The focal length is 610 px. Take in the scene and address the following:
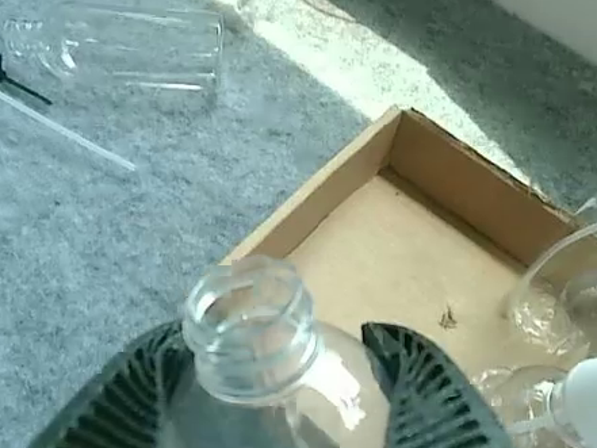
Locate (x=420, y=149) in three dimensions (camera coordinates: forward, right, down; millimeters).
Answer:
(312, 63, -38)

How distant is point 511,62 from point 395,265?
198 mm

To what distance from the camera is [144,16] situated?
1.221ft

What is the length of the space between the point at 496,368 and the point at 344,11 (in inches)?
10.07

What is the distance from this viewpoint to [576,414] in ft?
0.495

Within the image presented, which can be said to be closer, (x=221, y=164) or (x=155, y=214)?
(x=155, y=214)

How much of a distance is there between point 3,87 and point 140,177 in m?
0.091

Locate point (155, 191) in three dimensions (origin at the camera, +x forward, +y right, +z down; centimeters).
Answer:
(30.2, -7.1, -1.6)

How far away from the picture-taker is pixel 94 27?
14.16 inches

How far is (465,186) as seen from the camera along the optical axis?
0.307 metres

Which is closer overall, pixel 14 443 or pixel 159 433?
pixel 159 433

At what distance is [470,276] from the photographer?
11.92 inches

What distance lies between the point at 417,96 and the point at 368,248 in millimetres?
124

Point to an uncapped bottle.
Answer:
[249, 309]

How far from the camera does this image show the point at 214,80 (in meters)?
0.352

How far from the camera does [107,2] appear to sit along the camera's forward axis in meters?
0.375

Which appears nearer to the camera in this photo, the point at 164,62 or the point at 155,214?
the point at 155,214

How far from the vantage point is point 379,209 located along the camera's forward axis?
12.45 inches
